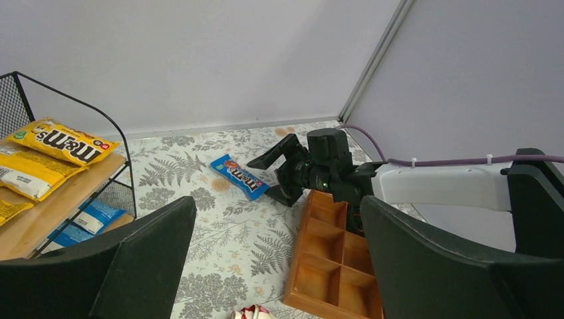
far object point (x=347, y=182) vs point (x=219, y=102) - point (x=219, y=102)
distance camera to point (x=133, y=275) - 3.4 inches
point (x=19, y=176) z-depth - 13.2 inches
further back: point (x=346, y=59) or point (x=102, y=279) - point (x=346, y=59)
